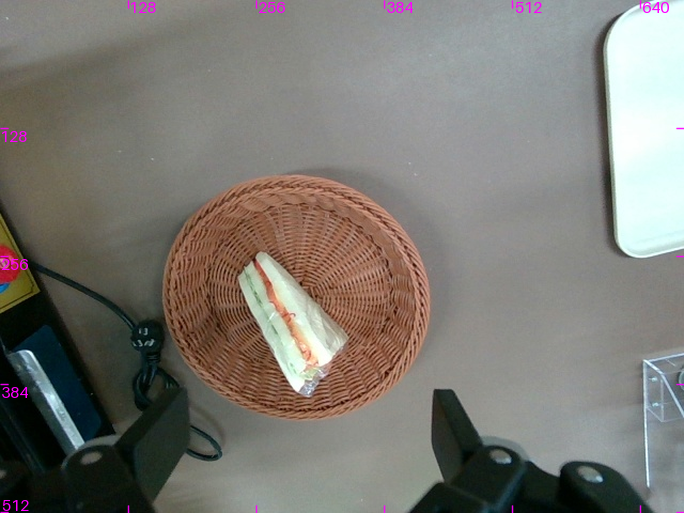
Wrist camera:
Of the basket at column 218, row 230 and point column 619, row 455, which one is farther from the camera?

point column 619, row 455

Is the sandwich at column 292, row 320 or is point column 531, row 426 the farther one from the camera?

point column 531, row 426

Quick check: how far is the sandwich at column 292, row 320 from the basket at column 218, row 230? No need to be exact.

5 inches

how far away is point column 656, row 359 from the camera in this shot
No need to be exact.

21 inches

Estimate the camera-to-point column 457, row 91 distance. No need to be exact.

17 inches

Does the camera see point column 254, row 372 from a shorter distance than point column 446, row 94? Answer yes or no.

no

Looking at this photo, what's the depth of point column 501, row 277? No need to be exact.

20 inches

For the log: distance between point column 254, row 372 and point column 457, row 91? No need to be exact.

16 inches

